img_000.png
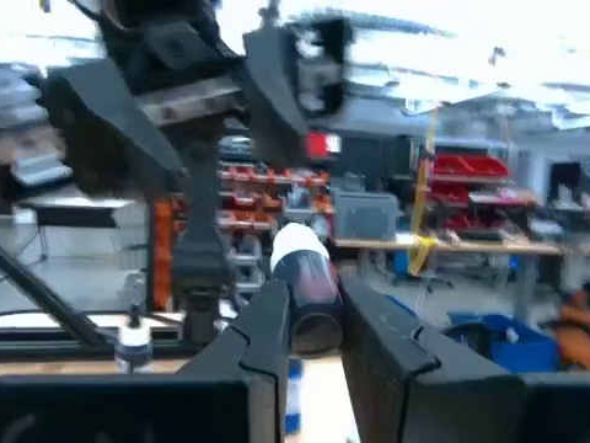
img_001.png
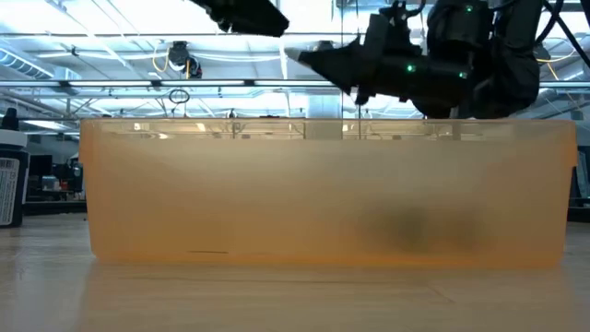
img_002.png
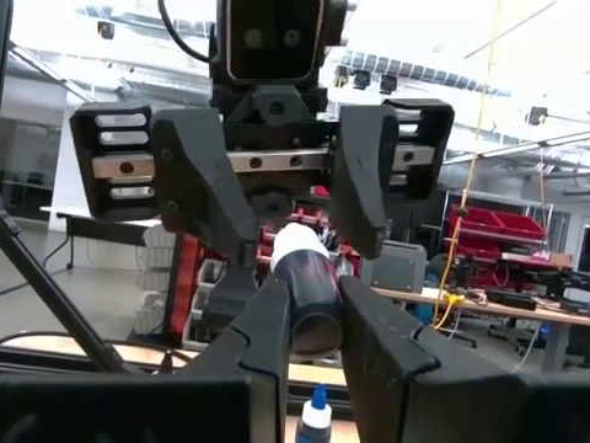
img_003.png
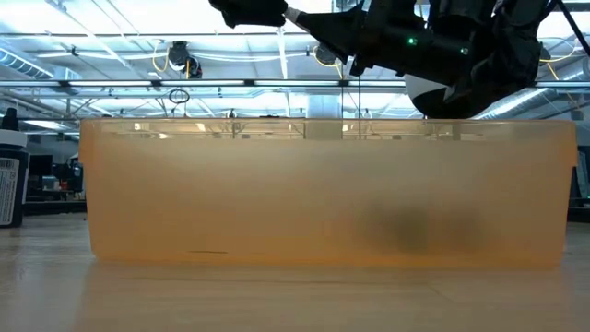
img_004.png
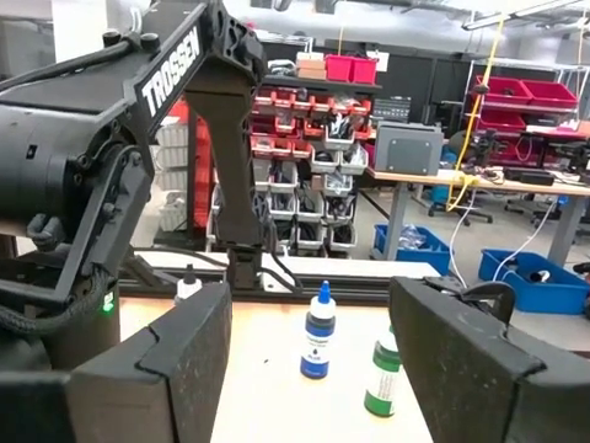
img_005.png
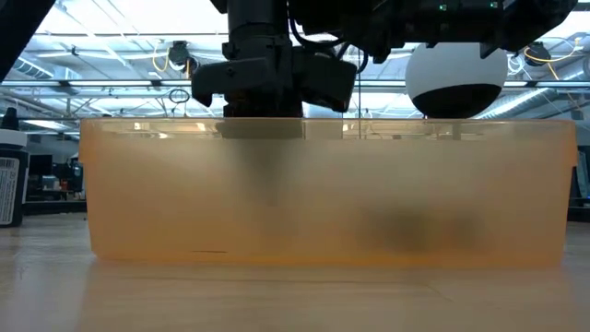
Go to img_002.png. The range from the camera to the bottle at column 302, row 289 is 0.1 meters.
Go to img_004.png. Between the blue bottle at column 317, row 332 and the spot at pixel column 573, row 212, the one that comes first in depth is the blue bottle at column 317, row 332.
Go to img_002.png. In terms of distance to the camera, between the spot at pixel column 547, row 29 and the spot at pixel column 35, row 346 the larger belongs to the spot at pixel column 547, row 29.
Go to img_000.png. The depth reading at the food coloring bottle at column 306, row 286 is 0.1 meters.
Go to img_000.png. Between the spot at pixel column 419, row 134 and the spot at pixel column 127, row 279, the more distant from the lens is the spot at pixel column 419, row 134.
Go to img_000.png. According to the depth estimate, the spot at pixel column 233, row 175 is 2.0 meters from the camera.
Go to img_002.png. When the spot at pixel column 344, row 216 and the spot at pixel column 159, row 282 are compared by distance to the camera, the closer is the spot at pixel column 344, row 216.
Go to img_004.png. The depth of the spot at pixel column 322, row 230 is 2.3 meters.
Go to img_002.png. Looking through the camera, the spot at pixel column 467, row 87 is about 4.1 meters away.
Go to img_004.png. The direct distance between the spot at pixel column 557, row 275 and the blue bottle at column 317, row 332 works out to 2.5 meters.
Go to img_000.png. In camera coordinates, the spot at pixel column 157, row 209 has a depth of 2.3 meters.
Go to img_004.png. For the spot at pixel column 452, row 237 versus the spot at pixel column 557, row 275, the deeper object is the spot at pixel column 452, row 237.
